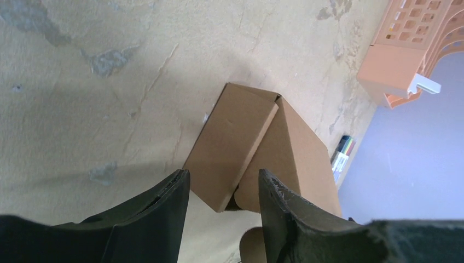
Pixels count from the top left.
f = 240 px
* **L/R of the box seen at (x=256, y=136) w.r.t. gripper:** right
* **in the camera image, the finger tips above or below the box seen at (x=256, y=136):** below
